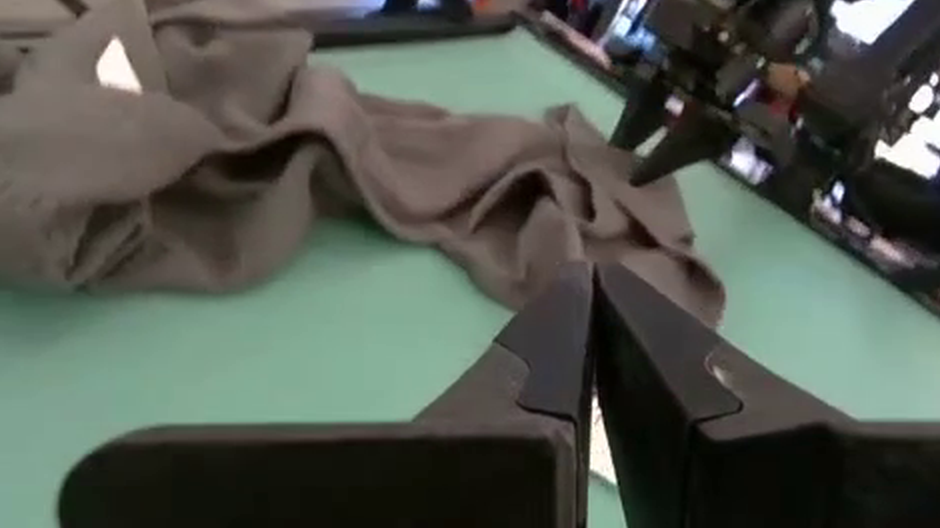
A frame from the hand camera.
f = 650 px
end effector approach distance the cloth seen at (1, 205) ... 8.6 cm
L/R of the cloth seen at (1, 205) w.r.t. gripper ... left
